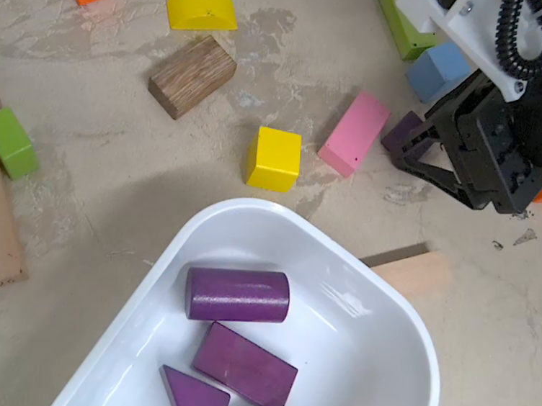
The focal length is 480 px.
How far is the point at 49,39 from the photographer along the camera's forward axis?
1.090ft

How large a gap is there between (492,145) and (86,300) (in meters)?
0.25

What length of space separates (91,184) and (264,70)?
152 millimetres

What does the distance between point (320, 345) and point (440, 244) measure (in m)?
0.12

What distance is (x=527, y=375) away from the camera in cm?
34.7

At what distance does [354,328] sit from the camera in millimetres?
302

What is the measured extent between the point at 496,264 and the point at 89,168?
0.983 ft

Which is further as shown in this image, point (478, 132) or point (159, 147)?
point (159, 147)

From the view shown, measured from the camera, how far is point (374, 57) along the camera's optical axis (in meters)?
0.41

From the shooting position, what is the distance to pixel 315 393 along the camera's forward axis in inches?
11.72

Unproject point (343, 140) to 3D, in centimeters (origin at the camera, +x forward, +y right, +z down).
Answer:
(35.4, 5.0, -4.1)

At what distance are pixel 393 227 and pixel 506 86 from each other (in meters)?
0.12

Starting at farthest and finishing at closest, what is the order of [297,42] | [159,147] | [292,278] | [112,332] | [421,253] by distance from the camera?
[297,42] > [421,253] > [159,147] > [292,278] > [112,332]

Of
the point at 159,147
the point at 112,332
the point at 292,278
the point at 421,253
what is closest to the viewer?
the point at 112,332

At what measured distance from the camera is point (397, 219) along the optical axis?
36.1 centimetres

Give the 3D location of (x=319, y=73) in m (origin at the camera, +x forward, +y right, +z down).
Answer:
(0.386, 0.036, -0.092)

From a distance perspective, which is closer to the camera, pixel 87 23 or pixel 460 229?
pixel 87 23

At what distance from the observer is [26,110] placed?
0.31 meters

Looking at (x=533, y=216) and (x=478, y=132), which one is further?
(x=533, y=216)

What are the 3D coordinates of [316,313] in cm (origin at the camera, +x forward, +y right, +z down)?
(31.4, 2.9, 6.8)

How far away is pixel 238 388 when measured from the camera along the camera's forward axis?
0.27 metres

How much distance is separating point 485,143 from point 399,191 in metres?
0.10

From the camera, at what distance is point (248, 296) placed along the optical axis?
27.7 cm
